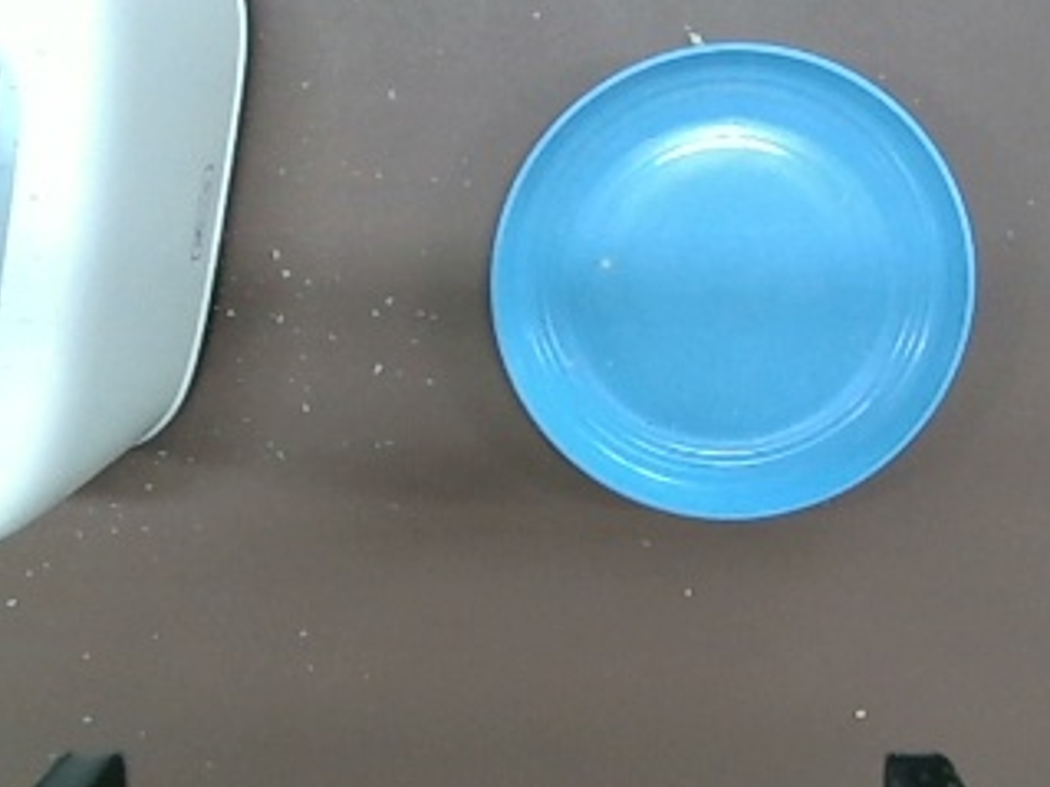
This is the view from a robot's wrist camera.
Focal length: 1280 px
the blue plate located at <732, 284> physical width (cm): 19.8
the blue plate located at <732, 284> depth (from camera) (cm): 54.0
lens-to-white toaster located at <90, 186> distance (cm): 38.5
